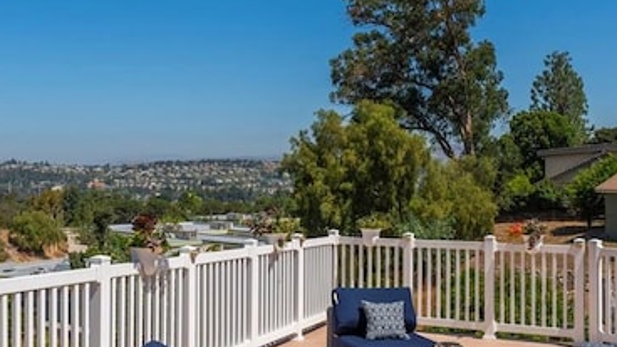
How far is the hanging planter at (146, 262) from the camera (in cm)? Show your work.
Edges: (132, 262), (167, 262)
Real size ≈ 25.2 cm
Size in the image = 167 - 132 = 35 px
Focal length ≈ 740 px
Depth = focal length · real size / size in the image = 740 · 25.2 / 35 = 532.8 cm
